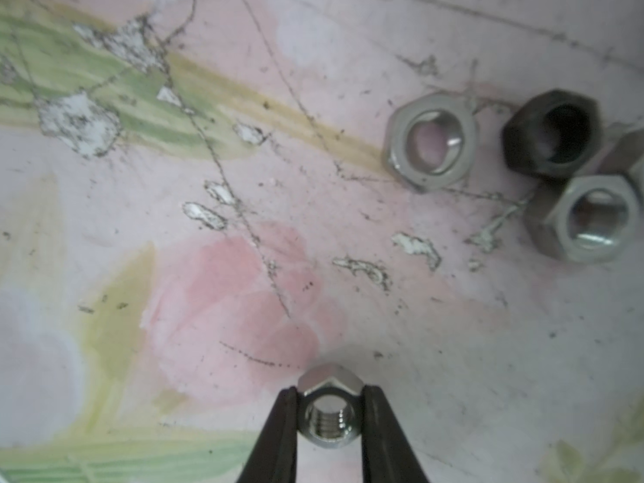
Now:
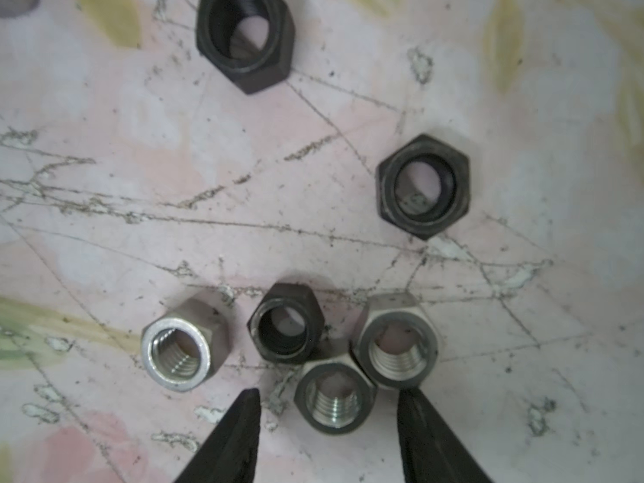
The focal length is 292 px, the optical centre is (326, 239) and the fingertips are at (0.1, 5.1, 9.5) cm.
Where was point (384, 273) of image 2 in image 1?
out of view
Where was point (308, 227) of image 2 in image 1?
[585, 41]
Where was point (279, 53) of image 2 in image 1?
out of view
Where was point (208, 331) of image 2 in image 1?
[472, 124]
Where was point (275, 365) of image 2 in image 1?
[500, 196]
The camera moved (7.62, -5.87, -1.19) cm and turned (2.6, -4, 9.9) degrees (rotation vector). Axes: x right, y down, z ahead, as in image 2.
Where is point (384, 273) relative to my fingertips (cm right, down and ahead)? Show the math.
In image 1: out of view, so can't triangulate
Estimated depth ≈ 9.3 cm
Right of the camera = (x − centre x) × depth ÷ focal length = (384 − 326) × 9.3 ÷ 292 = 1.8 cm
Down from the camera = (y − centre y) × depth ÷ focal length = (273 − 239) × 9.3 ÷ 292 = 1.1 cm
From the fingertips = (right, down, depth) − fingertips = (1.8, 1.1, 9.3) − (0.1, 5.1, 9.5) = (1.7, -4.0, -0.2) cm
If I closed now, would that point be between the fingertips? no
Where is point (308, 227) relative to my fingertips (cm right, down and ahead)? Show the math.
In image 1: (585, 41)
Lens distortion: small
With the camera's turn undone = (585, 41) rotated by (-2.6, 4, -9.9) degrees = (575, 4)
Shift in x = 575 − 308 = 267 px
Pixels from centre = 575 − 326 = 249 px
Depth = (focal length × move right − pixels from centre × move ahead) ÷ shift = (292 × 7.62 − 249 × (-1.19)) ÷ 267 = (2225.04 − (-296.31)) ÷ 267 = 2521.35 ÷ 267 = 9.4 cm
Right of the camera = (x − centre x) × depth ÷ focal length = (308 − 326) × 9.4 ÷ 292 = -0.6 cm
Down from the camera = (y − centre y) × depth ÷ focal length = (227 − 239) × 9.4 ÷ 292 = -0.4 cm
From the fingertips = (right, down, depth) − fingertips = (-0.6, -0.4, 9.4) − (0.1, 5.1, 9.5) = (-0.7, -5.5, -0.1) cm
If I closed now, would that point be between the fingertips? no
